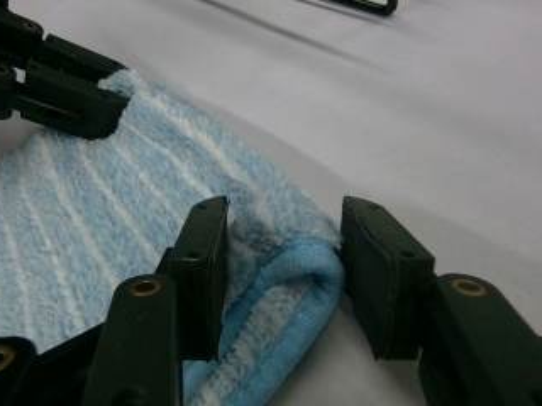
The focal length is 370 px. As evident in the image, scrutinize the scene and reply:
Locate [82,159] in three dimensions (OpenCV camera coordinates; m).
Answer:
(-0.075, -0.017, 0.141)

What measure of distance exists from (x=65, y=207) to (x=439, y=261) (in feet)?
0.408

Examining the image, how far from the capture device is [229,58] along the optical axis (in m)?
0.176

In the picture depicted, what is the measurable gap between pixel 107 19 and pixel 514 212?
24.1 cm

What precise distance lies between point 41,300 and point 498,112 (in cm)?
15.5

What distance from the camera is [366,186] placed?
126 millimetres

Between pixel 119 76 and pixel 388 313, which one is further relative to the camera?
pixel 119 76

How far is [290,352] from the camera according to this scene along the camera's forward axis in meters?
0.082

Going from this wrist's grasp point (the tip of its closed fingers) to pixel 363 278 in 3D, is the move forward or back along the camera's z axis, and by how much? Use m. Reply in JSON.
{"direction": "back", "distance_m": 0.029}

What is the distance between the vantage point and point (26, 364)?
0.172 ft

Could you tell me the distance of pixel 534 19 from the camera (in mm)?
140

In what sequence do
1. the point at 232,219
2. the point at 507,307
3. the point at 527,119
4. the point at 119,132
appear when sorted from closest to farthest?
the point at 507,307 < the point at 232,219 < the point at 527,119 < the point at 119,132

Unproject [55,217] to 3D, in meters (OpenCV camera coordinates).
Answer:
(-0.076, 0.005, 0.125)

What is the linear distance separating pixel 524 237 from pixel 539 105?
4.8 cm

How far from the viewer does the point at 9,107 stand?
0.441 ft

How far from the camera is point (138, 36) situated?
0.207 m

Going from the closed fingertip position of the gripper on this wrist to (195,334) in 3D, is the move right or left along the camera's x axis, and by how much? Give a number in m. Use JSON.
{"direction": "left", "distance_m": 0.018}

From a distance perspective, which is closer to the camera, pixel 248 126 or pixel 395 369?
pixel 395 369

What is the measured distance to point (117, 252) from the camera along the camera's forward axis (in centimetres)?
10.7

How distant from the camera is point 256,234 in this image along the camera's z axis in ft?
0.298

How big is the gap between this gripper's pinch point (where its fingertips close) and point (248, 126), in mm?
58

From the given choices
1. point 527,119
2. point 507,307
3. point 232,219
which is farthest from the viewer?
point 527,119

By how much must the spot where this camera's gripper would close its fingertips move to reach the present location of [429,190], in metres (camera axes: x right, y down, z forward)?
(0.047, -0.013, 0.007)

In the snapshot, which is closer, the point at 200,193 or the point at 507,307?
the point at 507,307

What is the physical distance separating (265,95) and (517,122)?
0.092 m

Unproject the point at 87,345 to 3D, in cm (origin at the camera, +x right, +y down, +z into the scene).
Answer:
(-3.2, 2.5, 6.2)

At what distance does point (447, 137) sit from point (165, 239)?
0.098 meters
